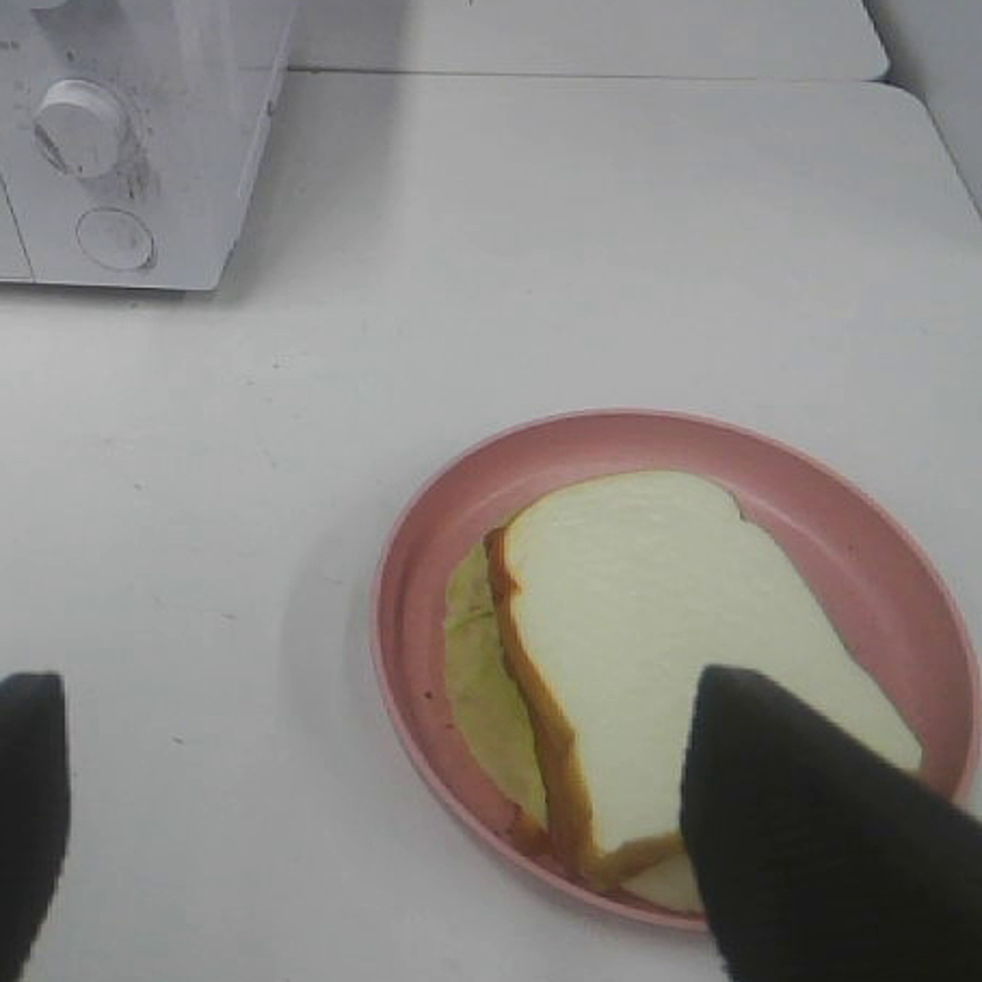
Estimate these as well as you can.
How far to the side of the end effector does the round pink plate seen at 894,574 lie?
0.201 m to the right

What advance is still needed to bring the fingertips level with the round pink plate seen at 894,574?
around 0.264 m

In a straight line, how far is the sandwich seen at 637,637 from the fingertips?
around 0.248 m

